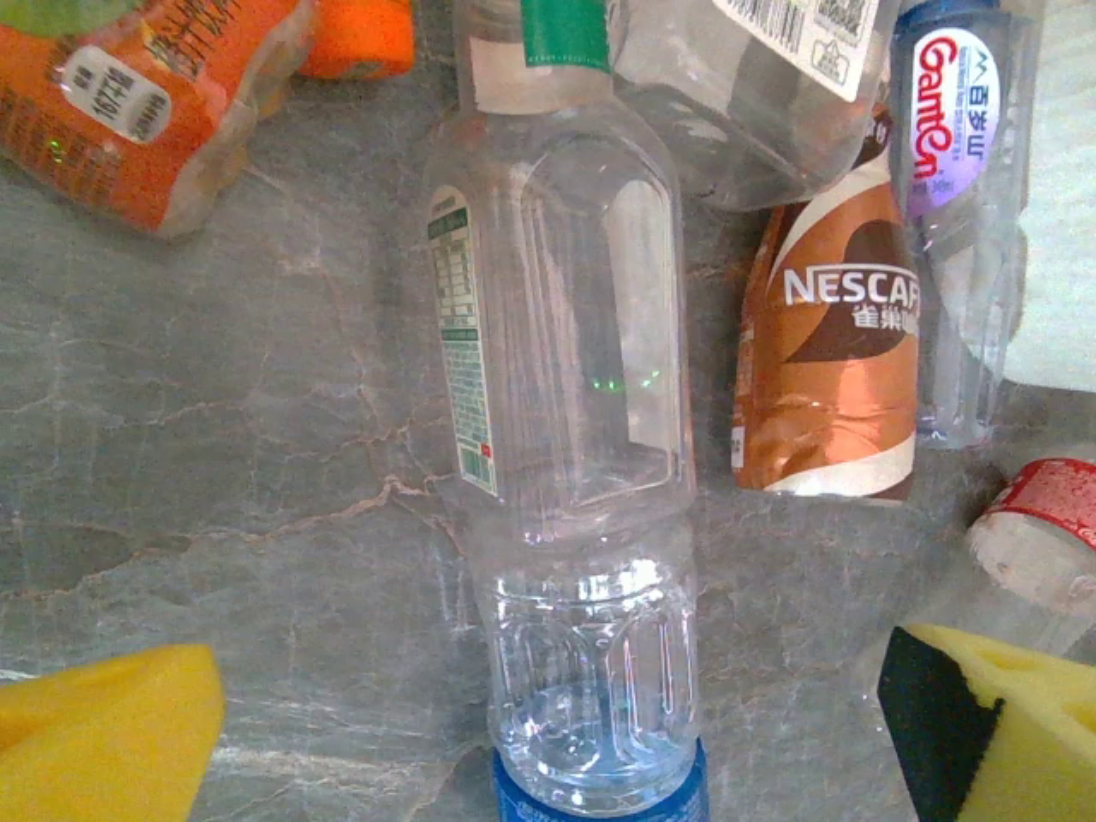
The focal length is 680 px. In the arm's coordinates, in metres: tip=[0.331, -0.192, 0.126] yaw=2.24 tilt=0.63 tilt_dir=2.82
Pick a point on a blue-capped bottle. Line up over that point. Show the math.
Blue-capped bottle: at (951, 206)
Where the gripper would land: (343, 496)
Offset right in the picture ≈ 0.205 m
Offset up in the picture ≈ 0.087 m
Picture right, in the arm's axes = (cos(yaw), sin(yaw)) = (cos(2.24), sin(2.24)) = (-0.620, 0.784)
Picture up, in the arm's axes = (-sin(yaw), cos(yaw)) = (-0.784, -0.620)
Move = offset right × picture right + offset up × picture up = 0.205 × (-0.620, 0.784) + 0.087 × (-0.784, -0.620) = (-0.195, 0.107) m
New position = tip + move = (0.331, -0.192) + (-0.195, 0.107) = (0.136, -0.085) m
Length of the move = √((-0.195)² + 0.107²) = 0.222 m
Already lined up (within 0.02 m)? 0.222 ≥ 0.02, so no
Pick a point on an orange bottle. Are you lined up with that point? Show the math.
Orange bottle: at (154, 95)
Where the gripper would land: (343, 496)
Offset right in the picture ≈ -0.041 m
Offset up in the picture ≈ 0.086 m
Picture right, in the arm's axes = (cos(yaw), sin(yaw)) = (cos(2.24), sin(2.24)) = (-0.620, 0.784)
Picture up, in the arm's axes = (-sin(yaw), cos(yaw)) = (-0.784, -0.620)
Move = offset right × picture right + offset up × picture up = -0.041 × (-0.620, 0.784) + 0.086 × (-0.784, -0.620) = (-0.042, -0.085) m
New position = tip + move = (0.331, -0.192) + (-0.042, -0.085) = (0.289, -0.277) m
Length of the move = √((-0.042)² + (-0.085)²) = 0.095 m
Lined up (within 0.02 m)? 0.095 ≥ 0.02, so no
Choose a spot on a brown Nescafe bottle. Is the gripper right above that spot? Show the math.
Brown Nescafe bottle: at (831, 341)
Where the gripper would land: (343, 496)
Offset right in the picture ≈ 0.142 m
Offset up in the picture ≈ 0.041 m
Picture right, in the arm's axes = (cos(yaw), sin(yaw)) = (cos(2.24), sin(2.24)) = (-0.620, 0.784)
Picture up, in the arm's axes = (-sin(yaw), cos(yaw)) = (-0.784, -0.620)
Move = offset right × picture right + offset up × picture up = 0.142 × (-0.620, 0.784) + 0.041 × (-0.784, -0.620) = (-0.120, 0.086) m
New position = tip + move = (0.331, -0.192) + (-0.120, 0.086) = (0.211, -0.106) m
Length of the move = √((-0.120)² + 0.086²) = 0.148 m
Lined up (within 0.02 m)? 0.148 ≥ 0.02, so no
